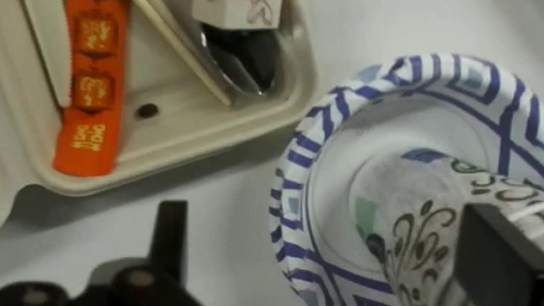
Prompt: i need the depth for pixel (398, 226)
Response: 11.7 inches

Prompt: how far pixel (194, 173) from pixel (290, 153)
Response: 2.5 inches

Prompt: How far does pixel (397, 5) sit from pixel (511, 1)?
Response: 2.4 inches

